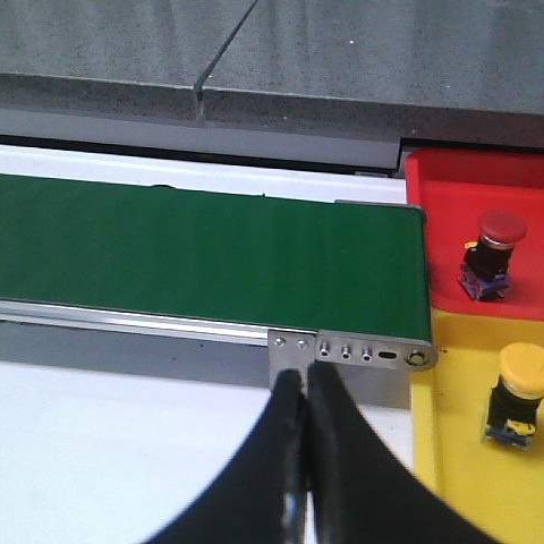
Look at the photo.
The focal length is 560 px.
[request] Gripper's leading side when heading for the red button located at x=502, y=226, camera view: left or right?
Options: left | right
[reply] right
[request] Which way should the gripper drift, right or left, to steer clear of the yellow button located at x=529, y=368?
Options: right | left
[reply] left
